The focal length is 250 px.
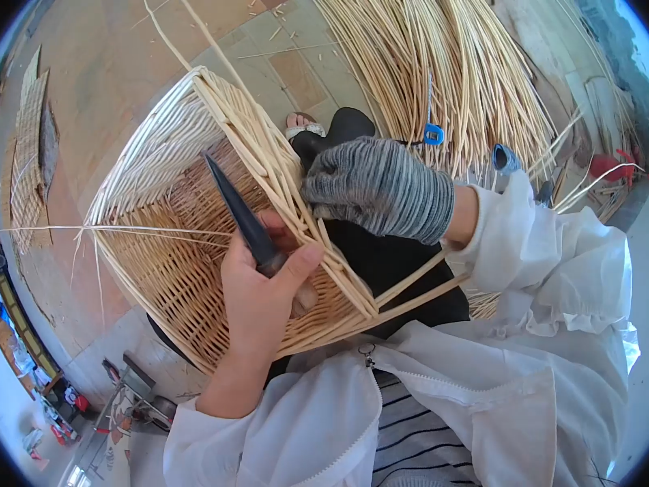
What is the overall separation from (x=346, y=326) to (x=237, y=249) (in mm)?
125

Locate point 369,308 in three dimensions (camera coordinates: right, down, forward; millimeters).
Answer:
(42, 61, 224)

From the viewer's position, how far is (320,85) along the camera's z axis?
0.607 meters

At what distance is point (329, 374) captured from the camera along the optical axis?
258mm

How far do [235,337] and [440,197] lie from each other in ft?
0.625

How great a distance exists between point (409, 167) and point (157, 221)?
0.373 m

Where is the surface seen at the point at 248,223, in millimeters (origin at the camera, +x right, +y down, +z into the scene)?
(-63, -17, 198)

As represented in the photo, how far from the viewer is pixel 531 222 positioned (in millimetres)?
148

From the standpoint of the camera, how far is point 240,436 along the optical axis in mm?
186

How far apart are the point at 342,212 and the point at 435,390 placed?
171 mm

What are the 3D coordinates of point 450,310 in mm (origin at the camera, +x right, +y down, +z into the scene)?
(170, 91, 299)

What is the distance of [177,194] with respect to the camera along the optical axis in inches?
14.57

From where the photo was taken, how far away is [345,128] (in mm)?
388

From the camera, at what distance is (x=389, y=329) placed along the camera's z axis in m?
0.294

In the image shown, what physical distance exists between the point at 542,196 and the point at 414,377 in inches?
25.62

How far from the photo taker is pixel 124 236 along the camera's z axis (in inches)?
10.40

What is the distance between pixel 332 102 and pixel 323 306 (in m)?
0.580

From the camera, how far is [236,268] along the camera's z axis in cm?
18.2
